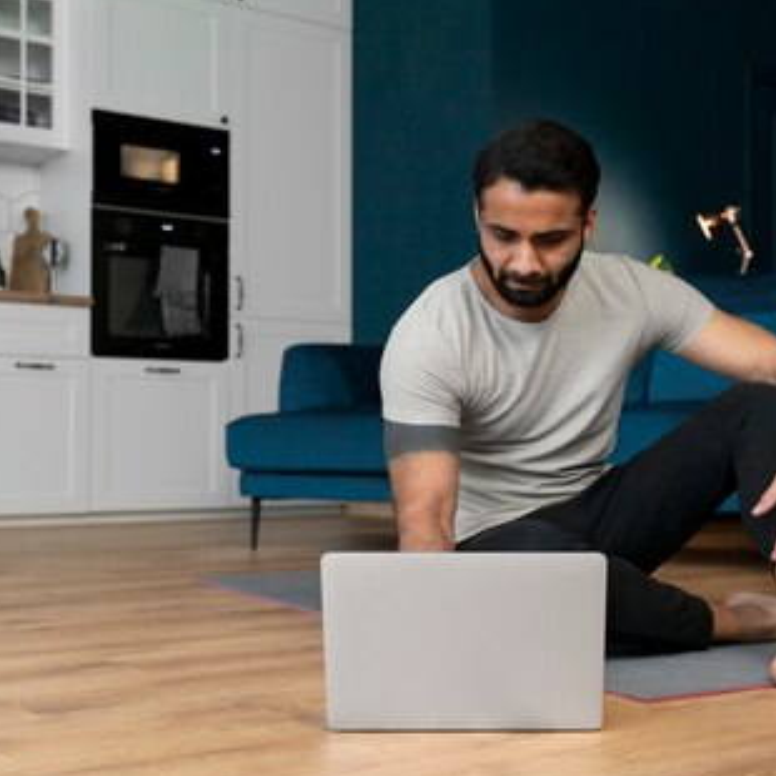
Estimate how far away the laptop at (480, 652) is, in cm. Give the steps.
Endpoints: (322, 642), (605, 642)
Actual size ≈ 31.8 cm
Apparent size = 605 - 322 = 283 px
Focal length ≈ 1420 px
Distance = focal length * actual size / apparent size = 1420 * 31.8 / 283 = 159.6 cm
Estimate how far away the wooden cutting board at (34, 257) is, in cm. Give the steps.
Endpoints: (34, 207), (30, 294)
Actual size ≈ 34.5 cm
Apparent size = sqrt((34 - 30)^2 + (294 - 207)^2) = 87 px
Distance = focal length * actual size / apparent size = 1420 * 34.5 / 87 = 563.1 cm
